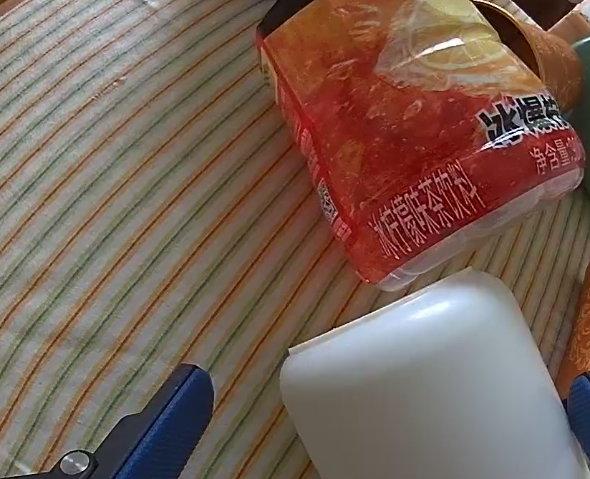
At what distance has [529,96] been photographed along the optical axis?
101 mm

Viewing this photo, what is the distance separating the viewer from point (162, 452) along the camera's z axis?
87mm

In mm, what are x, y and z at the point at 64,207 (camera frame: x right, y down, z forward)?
(-82, -11, 140)

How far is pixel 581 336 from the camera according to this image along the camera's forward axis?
0.160m

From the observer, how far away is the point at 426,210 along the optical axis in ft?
0.341

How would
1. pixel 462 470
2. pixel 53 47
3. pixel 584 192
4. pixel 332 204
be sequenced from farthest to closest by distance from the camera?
pixel 584 192, pixel 53 47, pixel 332 204, pixel 462 470

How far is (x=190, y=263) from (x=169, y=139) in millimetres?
48

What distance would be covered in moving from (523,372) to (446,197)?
0.160 ft

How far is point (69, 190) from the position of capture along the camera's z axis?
14.3 cm

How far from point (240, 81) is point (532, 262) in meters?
0.162

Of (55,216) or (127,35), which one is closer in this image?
(55,216)

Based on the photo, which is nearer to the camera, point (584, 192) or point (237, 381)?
point (237, 381)

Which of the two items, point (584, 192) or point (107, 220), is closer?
point (107, 220)

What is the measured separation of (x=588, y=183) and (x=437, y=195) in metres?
0.171

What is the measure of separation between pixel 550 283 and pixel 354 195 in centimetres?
13.9

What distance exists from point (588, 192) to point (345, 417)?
20.8 cm

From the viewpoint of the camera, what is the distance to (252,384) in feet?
0.462

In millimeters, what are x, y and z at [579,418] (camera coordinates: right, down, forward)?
(70, 47, 88)

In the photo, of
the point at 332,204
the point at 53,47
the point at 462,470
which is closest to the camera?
the point at 462,470

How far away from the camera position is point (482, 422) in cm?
9.0

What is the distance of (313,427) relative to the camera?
0.108 meters

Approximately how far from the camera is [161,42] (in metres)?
0.172

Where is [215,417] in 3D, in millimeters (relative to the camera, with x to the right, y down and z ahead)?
(-28, 57, 134)
